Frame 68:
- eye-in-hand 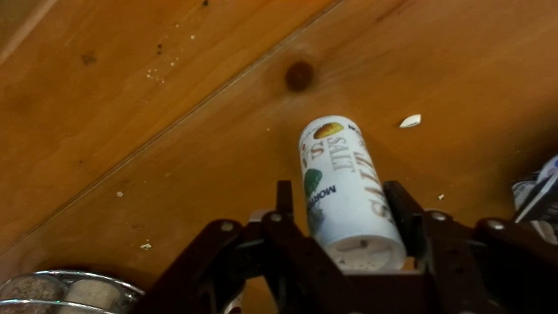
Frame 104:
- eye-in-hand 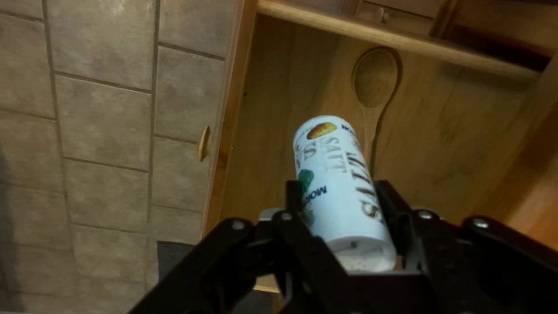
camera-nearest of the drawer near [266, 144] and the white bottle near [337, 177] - The white bottle
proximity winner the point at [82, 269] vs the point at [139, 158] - The point at [139, 158]
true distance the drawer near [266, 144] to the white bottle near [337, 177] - 31 cm
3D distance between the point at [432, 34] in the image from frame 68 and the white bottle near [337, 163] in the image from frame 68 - 8 cm
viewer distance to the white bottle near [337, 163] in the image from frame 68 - 17 cm
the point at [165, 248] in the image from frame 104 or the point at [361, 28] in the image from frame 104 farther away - The point at [165, 248] in the image from frame 104
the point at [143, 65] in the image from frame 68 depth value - 17 cm
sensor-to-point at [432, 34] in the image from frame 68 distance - 17 cm
